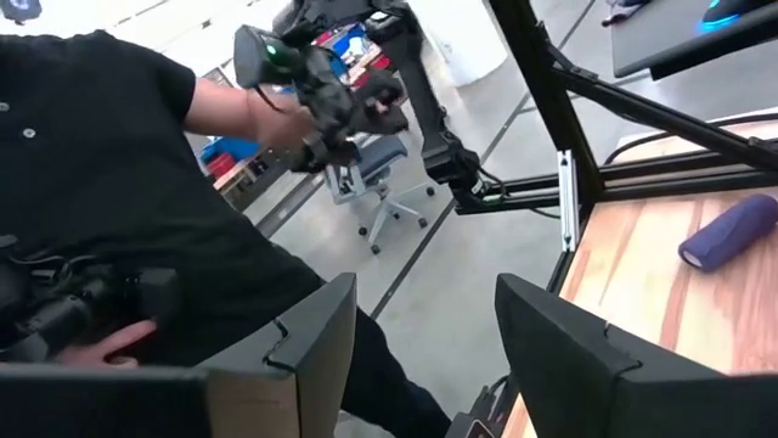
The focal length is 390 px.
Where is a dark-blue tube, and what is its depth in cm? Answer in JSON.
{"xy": [729, 231], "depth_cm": 42.9}
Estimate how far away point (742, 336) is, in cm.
37.6
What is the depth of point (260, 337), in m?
0.067
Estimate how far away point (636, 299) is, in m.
0.468
